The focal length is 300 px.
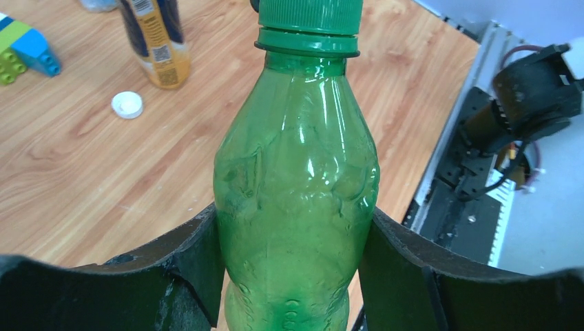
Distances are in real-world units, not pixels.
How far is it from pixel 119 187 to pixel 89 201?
0.030 m

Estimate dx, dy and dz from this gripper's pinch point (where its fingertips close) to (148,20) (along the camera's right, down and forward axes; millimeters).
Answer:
(-136, -153, 122)

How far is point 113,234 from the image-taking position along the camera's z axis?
0.290 meters

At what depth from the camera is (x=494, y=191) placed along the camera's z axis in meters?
0.419

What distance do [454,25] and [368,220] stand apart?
0.649 metres

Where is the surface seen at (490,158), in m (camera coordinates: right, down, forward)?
(0.284, -0.014, 0.434)

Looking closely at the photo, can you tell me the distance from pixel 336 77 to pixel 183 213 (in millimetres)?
266

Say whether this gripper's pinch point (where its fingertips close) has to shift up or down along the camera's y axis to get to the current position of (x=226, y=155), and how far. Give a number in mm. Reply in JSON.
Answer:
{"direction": "up", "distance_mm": 22}

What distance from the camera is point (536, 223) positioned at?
41.4 cm

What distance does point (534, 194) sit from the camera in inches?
17.05

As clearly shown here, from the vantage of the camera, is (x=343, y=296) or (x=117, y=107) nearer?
(x=343, y=296)

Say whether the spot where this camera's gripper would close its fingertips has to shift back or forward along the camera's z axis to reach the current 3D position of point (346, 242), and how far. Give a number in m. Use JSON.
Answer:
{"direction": "back", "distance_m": 0.049}

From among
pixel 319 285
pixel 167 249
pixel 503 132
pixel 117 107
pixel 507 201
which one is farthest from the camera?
pixel 507 201

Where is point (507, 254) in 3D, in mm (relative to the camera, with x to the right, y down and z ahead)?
(273, 112, 383)

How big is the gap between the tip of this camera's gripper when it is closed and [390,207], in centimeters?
25.4

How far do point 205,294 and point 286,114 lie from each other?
0.212 feet

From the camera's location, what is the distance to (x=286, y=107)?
0.092 m

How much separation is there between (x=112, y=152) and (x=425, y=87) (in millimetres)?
446

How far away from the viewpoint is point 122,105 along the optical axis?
33.3cm

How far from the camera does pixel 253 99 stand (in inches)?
3.84

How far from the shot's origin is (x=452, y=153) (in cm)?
42.3

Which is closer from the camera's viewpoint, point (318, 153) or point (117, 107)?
point (318, 153)

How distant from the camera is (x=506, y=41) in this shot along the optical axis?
58.5 centimetres

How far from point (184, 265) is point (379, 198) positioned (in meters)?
0.325

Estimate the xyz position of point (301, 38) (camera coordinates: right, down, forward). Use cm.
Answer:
(0.1, -3.7, 8.5)

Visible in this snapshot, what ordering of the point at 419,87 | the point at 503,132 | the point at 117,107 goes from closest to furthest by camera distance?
the point at 117,107
the point at 503,132
the point at 419,87
